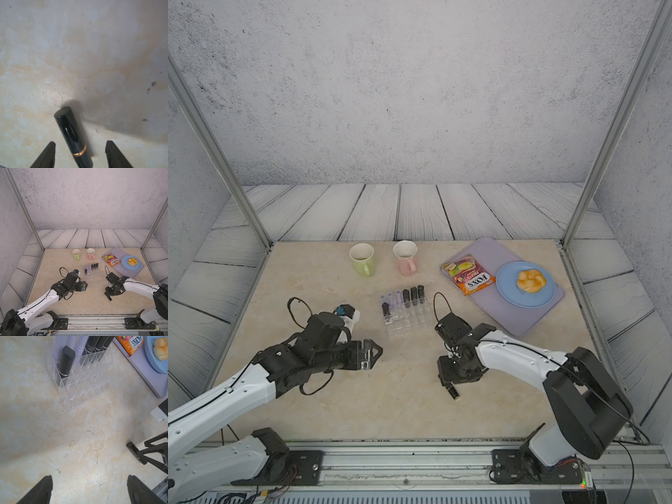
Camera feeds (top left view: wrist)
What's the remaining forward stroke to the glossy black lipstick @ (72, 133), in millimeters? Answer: 6 millimeters from the fingertips.
